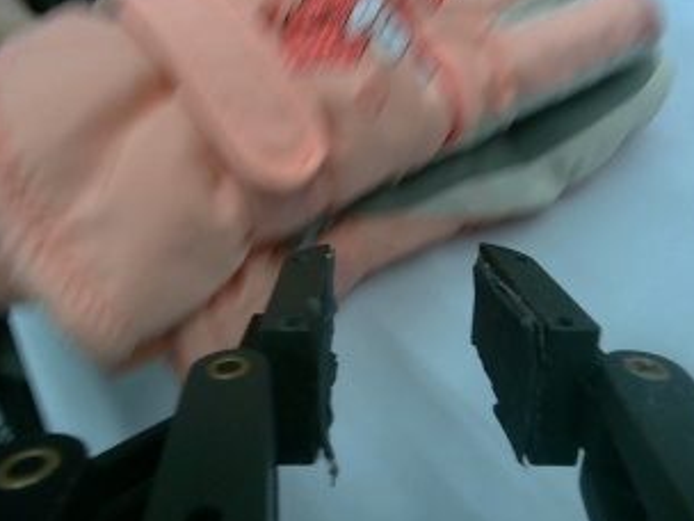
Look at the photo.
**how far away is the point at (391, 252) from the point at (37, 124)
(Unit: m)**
Around 0.12 m.

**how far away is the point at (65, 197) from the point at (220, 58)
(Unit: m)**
Around 0.06 m.

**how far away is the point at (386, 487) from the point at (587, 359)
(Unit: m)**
Around 0.10 m.

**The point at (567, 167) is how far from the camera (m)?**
Around 0.18 m.

